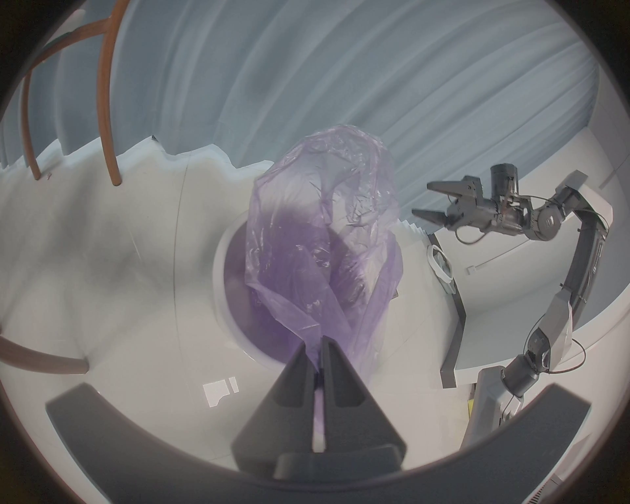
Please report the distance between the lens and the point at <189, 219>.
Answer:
Approximately 35.8 centimetres.
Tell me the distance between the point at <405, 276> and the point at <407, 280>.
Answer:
Approximately 2.7 centimetres.
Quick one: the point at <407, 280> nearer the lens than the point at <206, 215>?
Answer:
No.
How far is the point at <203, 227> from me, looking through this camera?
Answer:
Approximately 37.5 centimetres.
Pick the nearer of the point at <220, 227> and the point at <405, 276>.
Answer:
The point at <220, 227>.
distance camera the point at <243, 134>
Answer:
Approximately 38.0 centimetres.
